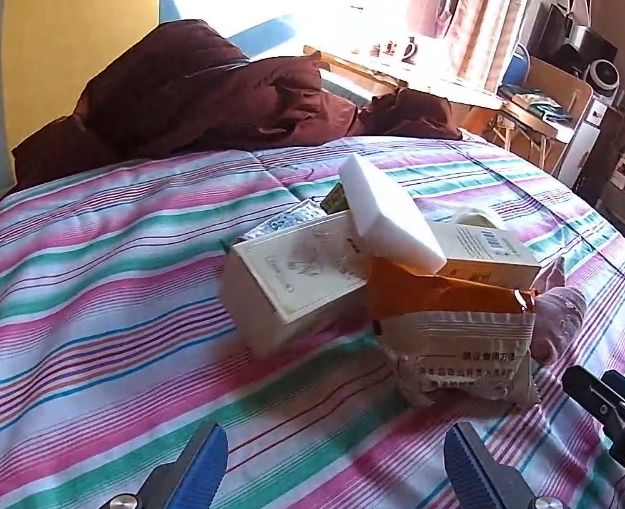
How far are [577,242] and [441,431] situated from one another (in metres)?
0.399

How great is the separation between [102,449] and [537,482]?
0.241 m

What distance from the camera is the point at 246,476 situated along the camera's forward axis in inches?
6.16

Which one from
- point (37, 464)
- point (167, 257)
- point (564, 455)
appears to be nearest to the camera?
point (37, 464)

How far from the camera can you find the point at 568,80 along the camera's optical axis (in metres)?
1.647

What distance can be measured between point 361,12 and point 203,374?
130.3 centimetres

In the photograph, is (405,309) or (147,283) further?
(147,283)

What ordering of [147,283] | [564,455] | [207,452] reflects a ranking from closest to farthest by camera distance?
[207,452] < [564,455] < [147,283]

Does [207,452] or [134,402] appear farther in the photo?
[134,402]

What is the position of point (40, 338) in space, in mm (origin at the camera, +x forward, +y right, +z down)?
(195, -174, 44)

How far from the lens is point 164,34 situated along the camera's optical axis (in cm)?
41.6

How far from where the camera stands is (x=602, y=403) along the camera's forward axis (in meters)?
0.154

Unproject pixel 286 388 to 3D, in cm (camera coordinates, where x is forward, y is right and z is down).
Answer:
(20.3, -1.5, 7.3)

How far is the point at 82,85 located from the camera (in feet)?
2.310

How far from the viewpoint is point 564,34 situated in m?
1.806

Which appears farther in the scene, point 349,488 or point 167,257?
point 167,257

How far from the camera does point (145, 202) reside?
1.069 feet

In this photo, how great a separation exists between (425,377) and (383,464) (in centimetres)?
5.1

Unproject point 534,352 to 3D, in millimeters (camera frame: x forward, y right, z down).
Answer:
(240, 162, 66)

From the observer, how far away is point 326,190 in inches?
15.53

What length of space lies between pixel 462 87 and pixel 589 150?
144.7 cm

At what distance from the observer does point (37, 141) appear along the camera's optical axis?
1.449 feet

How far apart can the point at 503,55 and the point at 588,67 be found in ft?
3.209
